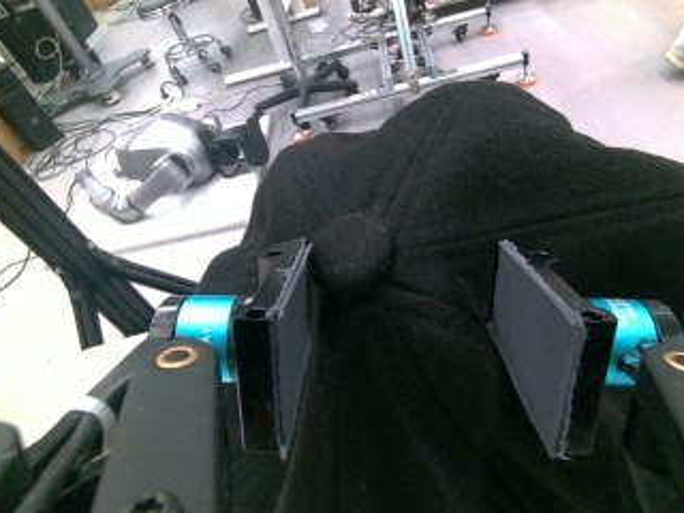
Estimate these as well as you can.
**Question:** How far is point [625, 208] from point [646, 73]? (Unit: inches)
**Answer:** about 77.5 in

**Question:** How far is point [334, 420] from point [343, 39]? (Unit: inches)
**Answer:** about 100.4 in

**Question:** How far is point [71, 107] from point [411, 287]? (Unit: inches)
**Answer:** about 138.0 in

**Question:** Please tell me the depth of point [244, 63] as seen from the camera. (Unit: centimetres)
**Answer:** about 266.6 cm

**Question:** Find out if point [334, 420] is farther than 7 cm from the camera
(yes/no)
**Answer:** yes

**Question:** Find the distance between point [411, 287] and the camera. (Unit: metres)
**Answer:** about 0.109 m

